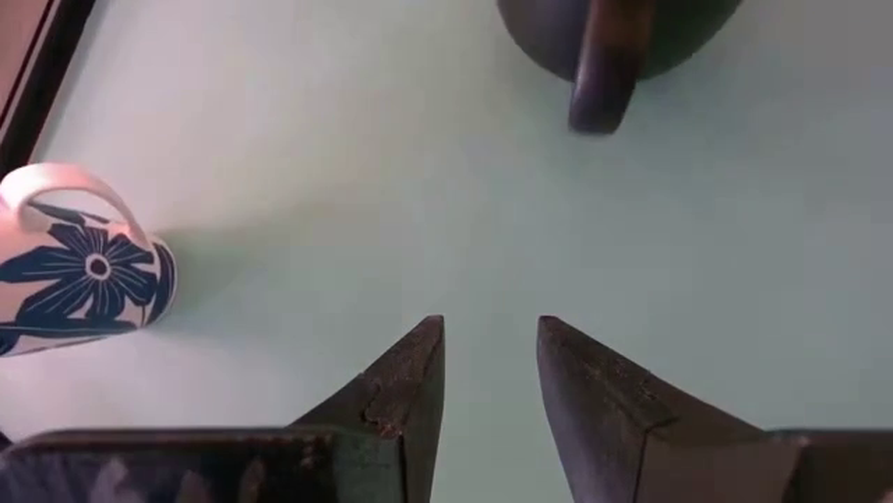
If this photo were flipped top-to-bottom, on which side of centre would the blue floral mug be: left or right?
=> left
If the image is read out row by row starting from the top, is the handle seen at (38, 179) reached before the blue floral mug?
=> yes
Of the two upright gridlines in a rule-of-thirds overlay, which one, left or right, is more distant from the blue floral mug?
=> right
